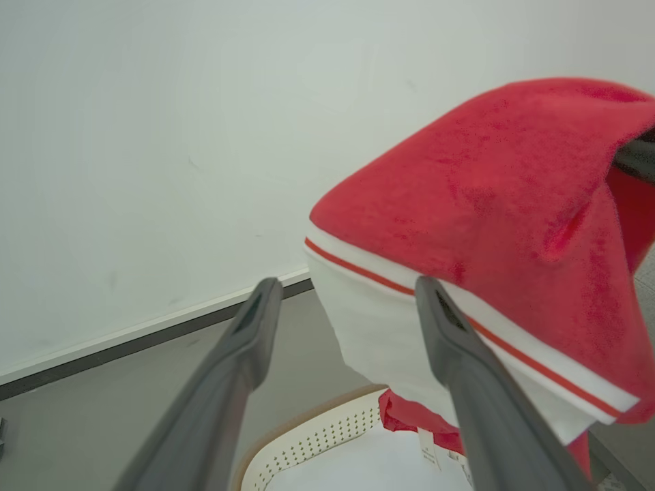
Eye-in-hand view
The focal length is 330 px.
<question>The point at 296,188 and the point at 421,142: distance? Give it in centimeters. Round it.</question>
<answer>approx 57 cm</answer>
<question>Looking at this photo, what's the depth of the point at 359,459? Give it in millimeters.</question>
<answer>I'd estimate 481 mm.</answer>
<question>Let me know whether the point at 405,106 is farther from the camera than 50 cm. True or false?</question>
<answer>true</answer>
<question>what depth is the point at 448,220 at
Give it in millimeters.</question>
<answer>About 113 mm.</answer>
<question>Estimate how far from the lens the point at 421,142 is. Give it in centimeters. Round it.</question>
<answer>Somewhere near 12 cm.</answer>
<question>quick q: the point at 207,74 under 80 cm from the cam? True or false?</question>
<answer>true</answer>
